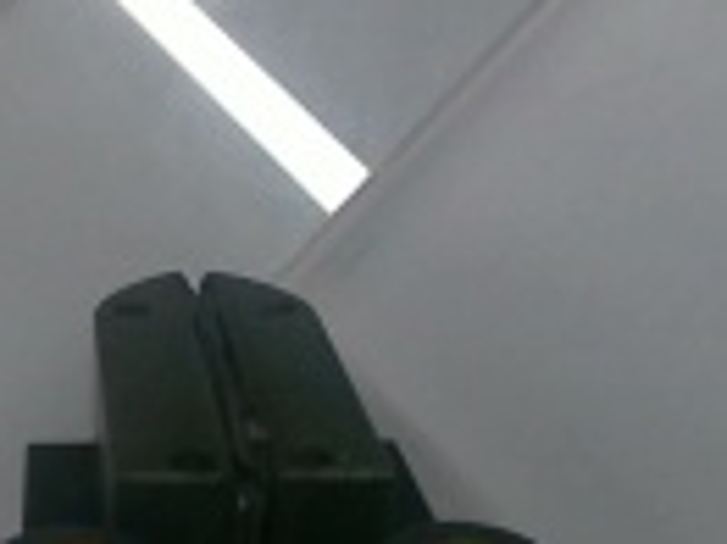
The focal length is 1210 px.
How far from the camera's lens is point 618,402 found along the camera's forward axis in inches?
6.87

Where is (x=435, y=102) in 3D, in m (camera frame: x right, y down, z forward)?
(0.010, -0.025, 0.185)

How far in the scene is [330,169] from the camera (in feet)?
0.59

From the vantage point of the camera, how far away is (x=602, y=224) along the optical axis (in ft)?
0.60

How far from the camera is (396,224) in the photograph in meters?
0.18

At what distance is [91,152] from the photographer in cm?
17.3

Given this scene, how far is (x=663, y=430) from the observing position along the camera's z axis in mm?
174

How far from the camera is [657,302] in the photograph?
180 millimetres

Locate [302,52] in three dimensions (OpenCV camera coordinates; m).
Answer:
(-0.010, -0.033, 0.184)

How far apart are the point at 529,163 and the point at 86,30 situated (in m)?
0.07

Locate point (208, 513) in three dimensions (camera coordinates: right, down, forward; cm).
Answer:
(-1.0, 1.6, 7.9)

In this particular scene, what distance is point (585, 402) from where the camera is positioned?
17.4 centimetres

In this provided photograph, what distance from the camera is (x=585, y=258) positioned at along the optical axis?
181 millimetres
